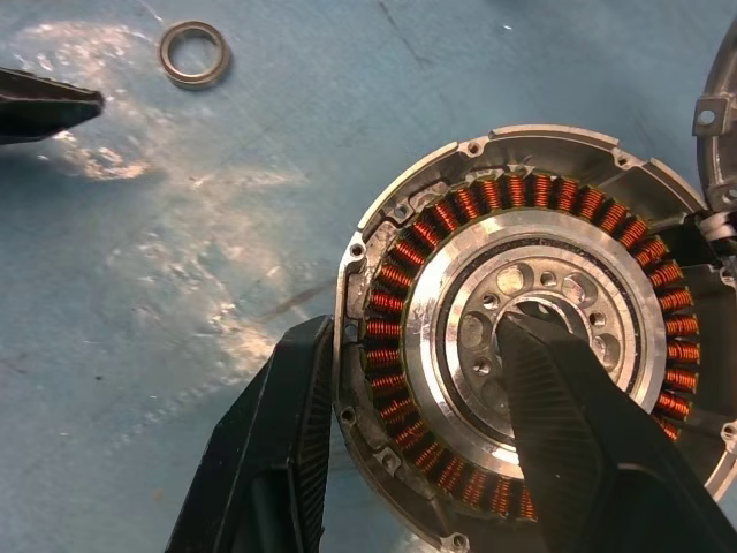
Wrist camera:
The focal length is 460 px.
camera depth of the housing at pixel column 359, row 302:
0.109 m
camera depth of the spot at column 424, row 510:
0.100 m
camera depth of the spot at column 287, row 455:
0.061 m
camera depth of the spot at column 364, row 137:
0.137 m
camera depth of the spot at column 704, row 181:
0.101 m
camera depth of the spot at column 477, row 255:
0.107 m
